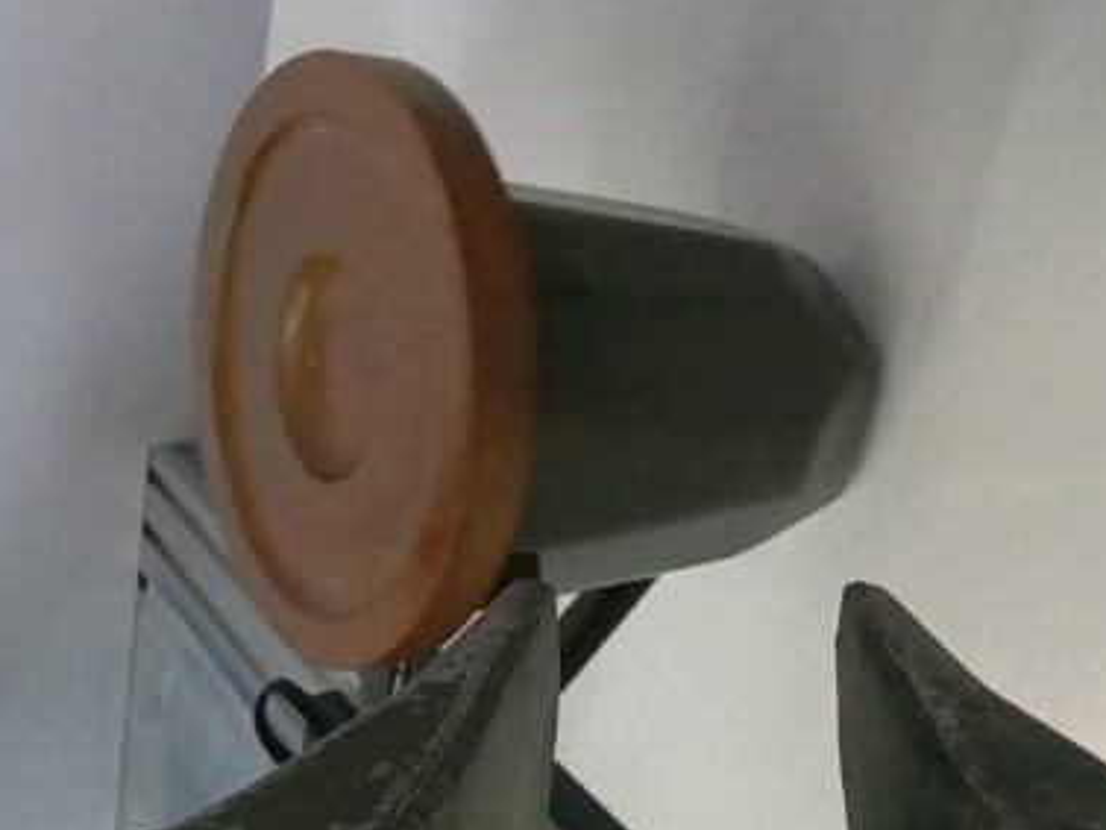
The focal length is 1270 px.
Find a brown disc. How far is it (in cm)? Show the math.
Position in the image: (368, 315)
Endpoints: (365, 57), (365, 664)
Size in pixels = 664 - 57 = 607 px
True size ~ 10.1 cm
Depth = focal length * true size / size in pixels = 1270 * 10.1 / 607 = 21.1 cm
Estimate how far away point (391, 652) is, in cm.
21.2
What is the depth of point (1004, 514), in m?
0.266
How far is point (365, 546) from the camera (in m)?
0.218
